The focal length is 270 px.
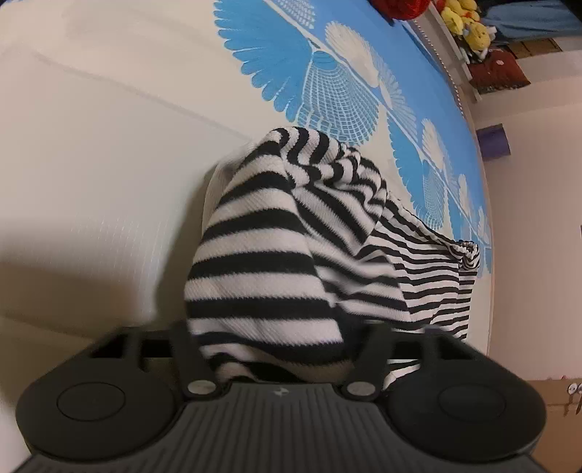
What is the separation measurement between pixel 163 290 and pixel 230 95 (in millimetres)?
145

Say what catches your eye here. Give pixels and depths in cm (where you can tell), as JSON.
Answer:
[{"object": "bed cover", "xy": [327, 83], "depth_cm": 27.8}, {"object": "black-and-white striped garment", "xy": [262, 262]}]

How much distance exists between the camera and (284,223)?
0.335 feet

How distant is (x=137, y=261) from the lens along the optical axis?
5.05 inches

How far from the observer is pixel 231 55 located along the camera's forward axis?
0.19m

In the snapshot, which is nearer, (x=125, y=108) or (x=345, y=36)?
(x=125, y=108)

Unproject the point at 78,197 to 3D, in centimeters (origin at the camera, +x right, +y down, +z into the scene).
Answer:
(-11.0, -2.1, 10.8)

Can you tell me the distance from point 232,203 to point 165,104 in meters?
0.10

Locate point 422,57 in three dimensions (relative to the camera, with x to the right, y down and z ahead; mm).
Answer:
(470, -640, 729)

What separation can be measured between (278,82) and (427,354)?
9.42 inches

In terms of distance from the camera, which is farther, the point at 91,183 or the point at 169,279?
the point at 169,279

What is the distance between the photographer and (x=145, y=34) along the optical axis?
0.435ft

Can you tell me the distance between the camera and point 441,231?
494 mm

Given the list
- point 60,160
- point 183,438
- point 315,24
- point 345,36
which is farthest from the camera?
point 345,36

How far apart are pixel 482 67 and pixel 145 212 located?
177.3 cm

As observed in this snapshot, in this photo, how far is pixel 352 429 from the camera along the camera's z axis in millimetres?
45

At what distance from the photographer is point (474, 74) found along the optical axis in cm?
107.4

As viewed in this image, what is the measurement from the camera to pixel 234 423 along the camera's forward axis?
4.6 cm
